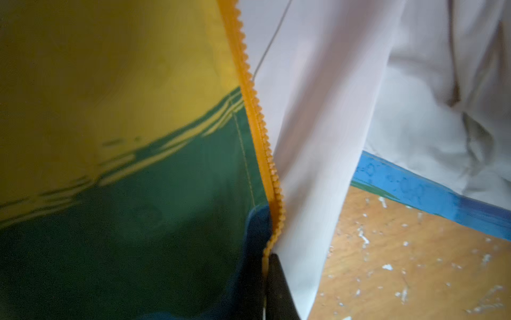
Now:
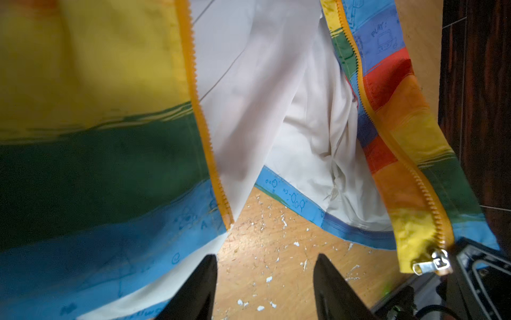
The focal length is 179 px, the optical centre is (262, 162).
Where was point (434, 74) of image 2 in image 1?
out of view
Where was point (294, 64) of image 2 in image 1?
out of view
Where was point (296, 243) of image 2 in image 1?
[387, 266]
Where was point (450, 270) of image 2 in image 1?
out of view
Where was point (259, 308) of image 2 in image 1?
out of view
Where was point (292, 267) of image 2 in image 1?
[382, 300]
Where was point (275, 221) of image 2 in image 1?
[349, 238]
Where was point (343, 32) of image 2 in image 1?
out of view
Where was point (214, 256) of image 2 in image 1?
moved
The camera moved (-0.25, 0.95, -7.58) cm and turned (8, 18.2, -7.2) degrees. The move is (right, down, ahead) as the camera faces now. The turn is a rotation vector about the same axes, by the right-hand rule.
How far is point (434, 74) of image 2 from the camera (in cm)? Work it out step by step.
In image 1: out of view, so can't triangulate
Depth ≈ 43.8 cm
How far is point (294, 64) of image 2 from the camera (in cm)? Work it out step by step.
In image 1: out of view, so can't triangulate
Depth ≈ 17.8 cm
